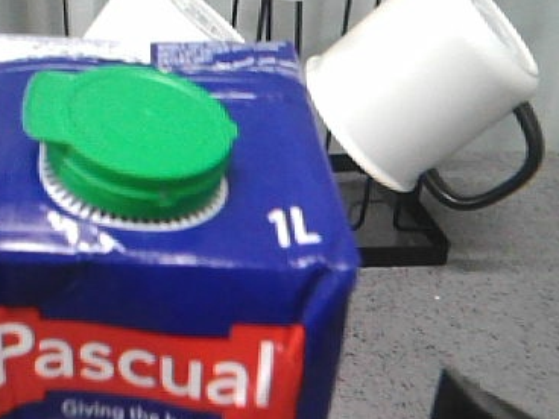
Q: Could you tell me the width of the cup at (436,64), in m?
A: 0.105 m
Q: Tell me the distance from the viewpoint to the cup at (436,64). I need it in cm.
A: 36.0 cm
